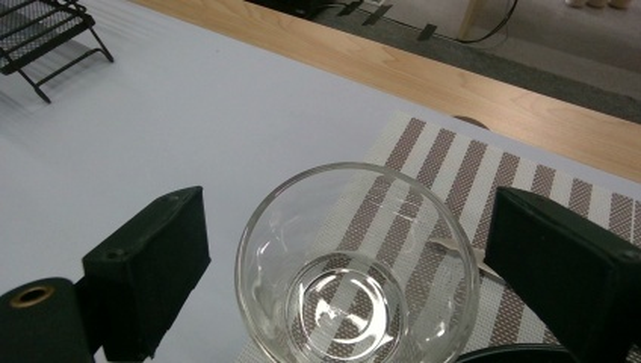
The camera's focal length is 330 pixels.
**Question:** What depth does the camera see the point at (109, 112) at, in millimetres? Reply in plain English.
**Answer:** The camera is separated from the point at (109, 112) by 258 millimetres.

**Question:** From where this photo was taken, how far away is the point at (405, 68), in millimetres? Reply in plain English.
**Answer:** The point at (405, 68) lies at roughly 309 millimetres from the camera.

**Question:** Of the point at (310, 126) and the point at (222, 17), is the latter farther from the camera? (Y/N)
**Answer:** Y.

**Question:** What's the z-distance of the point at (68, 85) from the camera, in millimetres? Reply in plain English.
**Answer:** Seen from the camera, the point at (68, 85) lies at a depth of 278 millimetres.

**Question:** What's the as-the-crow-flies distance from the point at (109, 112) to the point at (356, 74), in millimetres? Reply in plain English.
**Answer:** The 3D distance between the point at (109, 112) and the point at (356, 74) comes to 211 millimetres.

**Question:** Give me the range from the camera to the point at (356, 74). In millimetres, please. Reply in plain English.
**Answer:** From where the picture was taken, the point at (356, 74) is about 306 millimetres away.

